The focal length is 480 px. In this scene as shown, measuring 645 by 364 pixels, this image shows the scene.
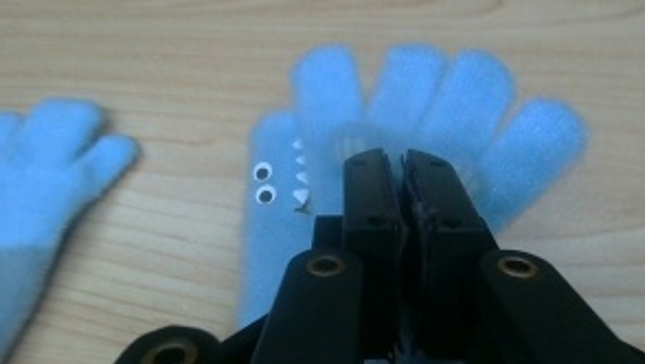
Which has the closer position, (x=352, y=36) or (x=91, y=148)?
(x=91, y=148)

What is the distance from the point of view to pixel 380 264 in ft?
0.264

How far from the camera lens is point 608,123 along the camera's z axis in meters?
0.186

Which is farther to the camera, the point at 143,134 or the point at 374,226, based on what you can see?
the point at 143,134

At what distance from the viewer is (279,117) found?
200 mm

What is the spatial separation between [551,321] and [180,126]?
178mm

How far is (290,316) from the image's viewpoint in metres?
0.062

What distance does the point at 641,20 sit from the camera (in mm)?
210

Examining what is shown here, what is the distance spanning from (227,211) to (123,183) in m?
0.046

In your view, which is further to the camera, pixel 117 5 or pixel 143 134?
pixel 117 5

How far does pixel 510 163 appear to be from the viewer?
177 mm

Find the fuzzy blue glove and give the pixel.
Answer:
(431,115)

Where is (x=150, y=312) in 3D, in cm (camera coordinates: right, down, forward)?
(-5.9, 4.5, 16.9)

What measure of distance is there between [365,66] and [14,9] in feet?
0.628

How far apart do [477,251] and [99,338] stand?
141 millimetres

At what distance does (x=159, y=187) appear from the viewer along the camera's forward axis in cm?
19.3

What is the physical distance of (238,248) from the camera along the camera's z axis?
176 mm

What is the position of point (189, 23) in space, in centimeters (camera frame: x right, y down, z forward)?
(-6.6, -7.9, 23.8)
